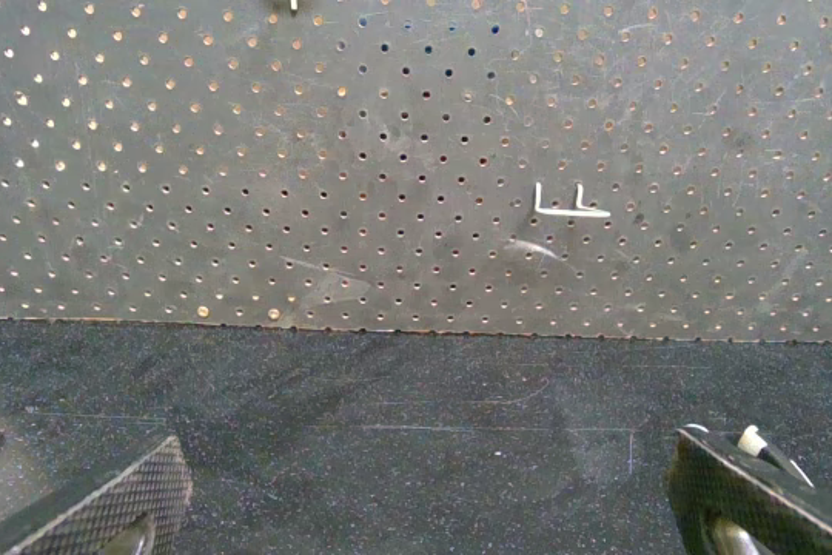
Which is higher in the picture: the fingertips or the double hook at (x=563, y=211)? In the picture, the double hook at (x=563, y=211) appears higher than the fingertips.
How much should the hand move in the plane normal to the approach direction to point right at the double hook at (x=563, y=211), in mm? Shift 84 mm right and 36 mm down.
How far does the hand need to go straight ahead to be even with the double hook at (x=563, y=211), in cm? I'd say 25.8 cm.
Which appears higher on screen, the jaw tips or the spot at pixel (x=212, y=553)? The jaw tips are higher in the camera image.
